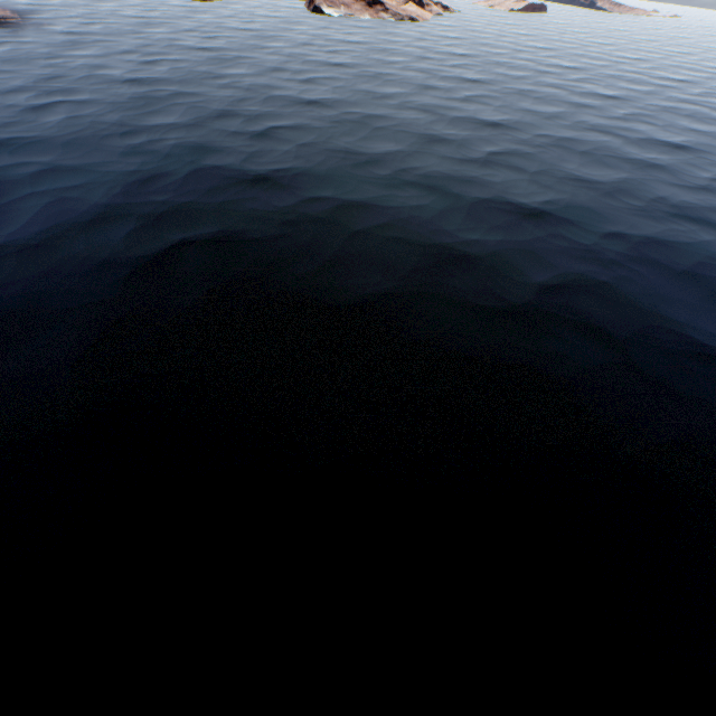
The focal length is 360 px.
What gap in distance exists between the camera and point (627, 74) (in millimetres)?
64938

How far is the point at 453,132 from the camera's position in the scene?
35875 millimetres

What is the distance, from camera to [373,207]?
79.3ft

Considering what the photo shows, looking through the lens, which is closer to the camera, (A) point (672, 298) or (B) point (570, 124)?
(A) point (672, 298)

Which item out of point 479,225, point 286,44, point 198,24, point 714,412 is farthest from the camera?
point 198,24

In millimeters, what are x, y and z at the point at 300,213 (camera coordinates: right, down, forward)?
(-3694, -9289, 22953)

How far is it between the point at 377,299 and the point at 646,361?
41.6 ft

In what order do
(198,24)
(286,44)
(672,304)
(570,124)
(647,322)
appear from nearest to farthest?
1. (647,322)
2. (672,304)
3. (570,124)
4. (286,44)
5. (198,24)

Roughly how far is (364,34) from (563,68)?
128 ft

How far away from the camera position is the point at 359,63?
54000mm

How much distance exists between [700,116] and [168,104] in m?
66.2

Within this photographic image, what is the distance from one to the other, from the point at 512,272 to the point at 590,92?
175ft

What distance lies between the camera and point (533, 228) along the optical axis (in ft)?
78.5

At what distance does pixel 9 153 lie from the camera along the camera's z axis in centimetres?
2539

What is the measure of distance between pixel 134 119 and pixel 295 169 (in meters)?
17.1

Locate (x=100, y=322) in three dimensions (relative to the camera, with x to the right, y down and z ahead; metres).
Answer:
(-11.10, -1.52, 15.41)

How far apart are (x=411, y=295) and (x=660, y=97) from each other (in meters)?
66.5

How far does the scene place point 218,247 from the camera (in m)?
19.8

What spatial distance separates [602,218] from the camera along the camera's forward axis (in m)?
25.7

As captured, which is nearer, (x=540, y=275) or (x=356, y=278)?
(x=356, y=278)

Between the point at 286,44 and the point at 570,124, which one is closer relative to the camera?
the point at 570,124

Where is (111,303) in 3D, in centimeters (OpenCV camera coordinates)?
(-1119, -246, 1623)

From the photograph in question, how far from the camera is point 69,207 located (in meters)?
21.3
